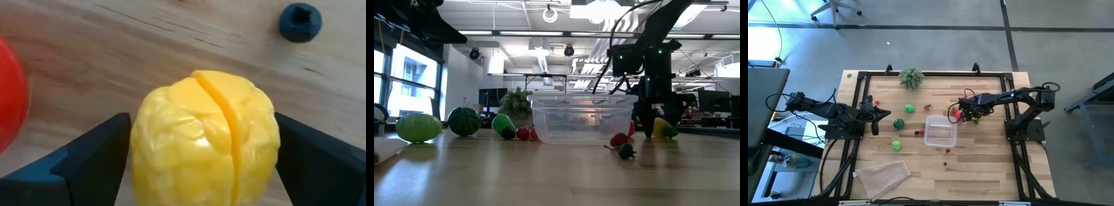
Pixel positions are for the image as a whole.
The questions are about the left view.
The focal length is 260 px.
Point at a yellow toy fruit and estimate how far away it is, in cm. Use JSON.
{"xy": [205, 141], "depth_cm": 7.6}
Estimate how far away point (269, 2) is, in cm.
10.5
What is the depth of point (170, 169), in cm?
7.6
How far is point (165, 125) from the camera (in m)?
0.079
